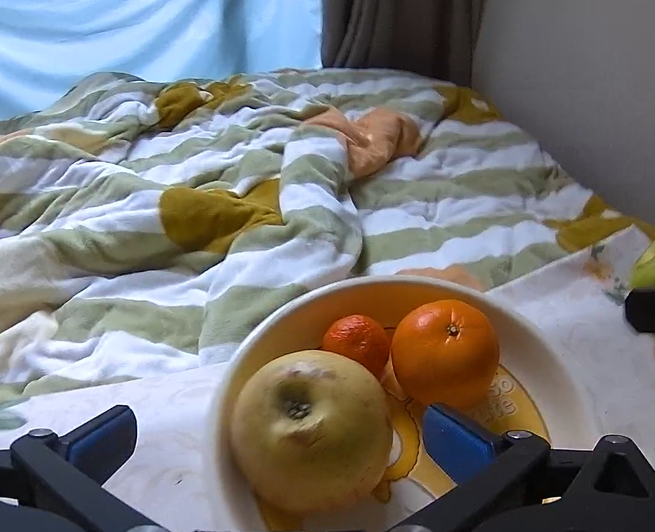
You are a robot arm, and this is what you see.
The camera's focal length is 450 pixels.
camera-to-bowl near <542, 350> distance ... 9.0 inches
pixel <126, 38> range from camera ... 42.6 inches
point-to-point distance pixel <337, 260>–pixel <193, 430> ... 12.4 inches
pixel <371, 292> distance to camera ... 9.9 inches
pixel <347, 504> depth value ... 6.6 inches
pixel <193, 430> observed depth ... 8.5 inches
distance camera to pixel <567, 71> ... 34.6 inches
